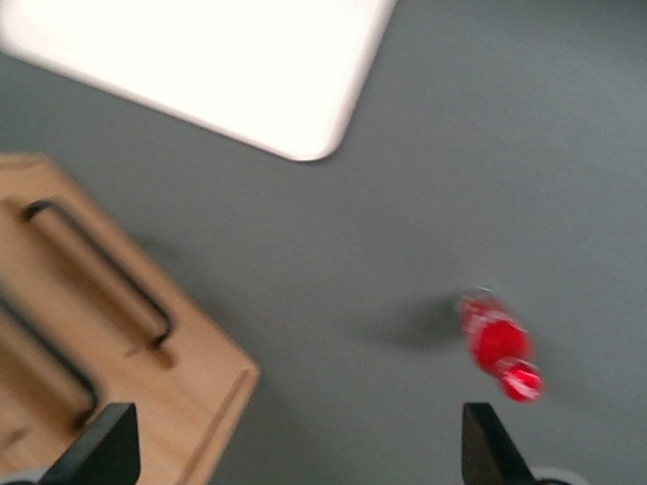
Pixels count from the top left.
camera-to-spot at column 108, row 10 distance	57.2 centimetres.
range the spot at column 401, row 115 to the spot at column 108, row 10	32.8 centimetres.
estimated depth of the spot at column 317, row 139	58.3 centimetres.
the spot at column 401, row 115 range from camera	57.2 centimetres.
